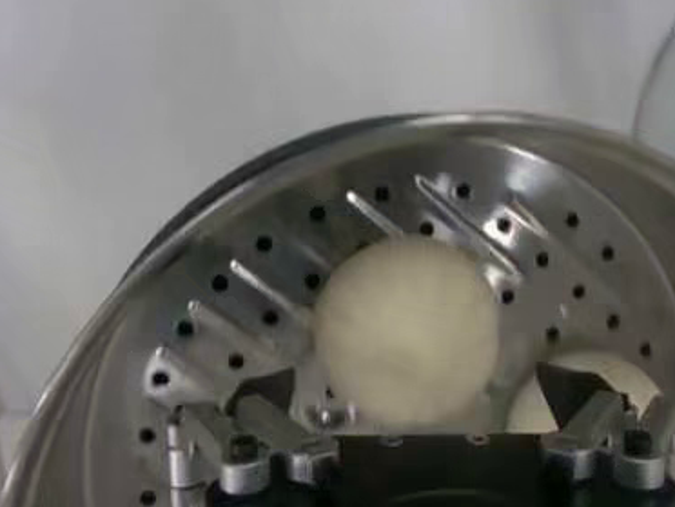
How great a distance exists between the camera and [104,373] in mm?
239

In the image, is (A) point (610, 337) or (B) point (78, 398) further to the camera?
(A) point (610, 337)

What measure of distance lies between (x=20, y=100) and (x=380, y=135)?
276 mm

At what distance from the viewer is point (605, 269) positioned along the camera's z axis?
265mm

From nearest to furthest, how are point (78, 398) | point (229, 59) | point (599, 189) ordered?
point (78, 398), point (599, 189), point (229, 59)

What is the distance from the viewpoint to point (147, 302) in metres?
0.24

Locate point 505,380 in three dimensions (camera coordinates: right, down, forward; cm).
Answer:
(7.7, 5.8, 27.0)

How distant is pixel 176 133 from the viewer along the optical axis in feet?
1.24

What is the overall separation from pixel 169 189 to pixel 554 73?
0.884 ft

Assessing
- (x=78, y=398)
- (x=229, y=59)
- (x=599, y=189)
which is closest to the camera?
(x=78, y=398)

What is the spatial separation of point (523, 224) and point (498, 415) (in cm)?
9.1

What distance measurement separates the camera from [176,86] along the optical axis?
0.37m

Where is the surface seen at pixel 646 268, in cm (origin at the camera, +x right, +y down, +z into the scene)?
(14.5, 0.7, 26.7)

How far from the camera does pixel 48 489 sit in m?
0.21

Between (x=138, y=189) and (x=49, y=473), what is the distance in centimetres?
20.5

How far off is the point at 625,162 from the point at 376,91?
0.23 meters

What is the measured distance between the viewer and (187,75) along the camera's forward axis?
37.3 cm

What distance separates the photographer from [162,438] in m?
0.25

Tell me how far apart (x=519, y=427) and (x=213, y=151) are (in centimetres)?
24.4

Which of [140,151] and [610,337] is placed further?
[140,151]

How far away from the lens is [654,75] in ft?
1.34

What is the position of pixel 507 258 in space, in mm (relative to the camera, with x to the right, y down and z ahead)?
(75, 2, 259)

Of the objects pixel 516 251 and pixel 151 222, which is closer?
pixel 516 251
